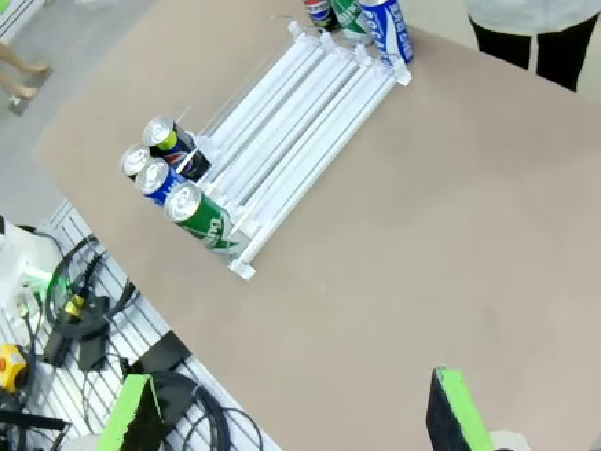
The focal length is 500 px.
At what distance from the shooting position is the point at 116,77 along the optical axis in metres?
1.020

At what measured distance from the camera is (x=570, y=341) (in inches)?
18.99

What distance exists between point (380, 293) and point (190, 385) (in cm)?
39.0

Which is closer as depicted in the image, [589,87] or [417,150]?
[417,150]

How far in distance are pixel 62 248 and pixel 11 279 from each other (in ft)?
0.490

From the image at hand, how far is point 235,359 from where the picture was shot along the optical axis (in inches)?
24.80

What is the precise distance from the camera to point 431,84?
0.689m

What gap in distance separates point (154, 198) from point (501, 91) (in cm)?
49.0

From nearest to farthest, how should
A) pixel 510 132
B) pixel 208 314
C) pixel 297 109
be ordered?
pixel 510 132
pixel 208 314
pixel 297 109

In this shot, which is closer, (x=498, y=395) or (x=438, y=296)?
(x=498, y=395)

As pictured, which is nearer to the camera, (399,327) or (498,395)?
(498,395)

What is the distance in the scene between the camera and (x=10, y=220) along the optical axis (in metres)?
2.526

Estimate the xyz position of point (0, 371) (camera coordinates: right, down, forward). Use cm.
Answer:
(-64.3, 31.3, 90.6)

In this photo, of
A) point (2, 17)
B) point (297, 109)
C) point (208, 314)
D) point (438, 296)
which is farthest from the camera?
point (2, 17)

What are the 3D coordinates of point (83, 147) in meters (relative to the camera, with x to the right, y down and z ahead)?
(-0.448, -0.160, 0.956)

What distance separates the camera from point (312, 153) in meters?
0.711

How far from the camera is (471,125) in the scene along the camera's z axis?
0.636 metres

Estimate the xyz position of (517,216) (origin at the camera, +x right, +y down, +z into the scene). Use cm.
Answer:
(26.1, -1.1, 56.3)

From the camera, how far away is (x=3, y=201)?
8.663 ft

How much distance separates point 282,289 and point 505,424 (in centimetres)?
32.4

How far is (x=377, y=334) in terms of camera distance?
0.573 m

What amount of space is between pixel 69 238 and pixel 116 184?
0.992 ft

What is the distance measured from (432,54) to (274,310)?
17.45 inches
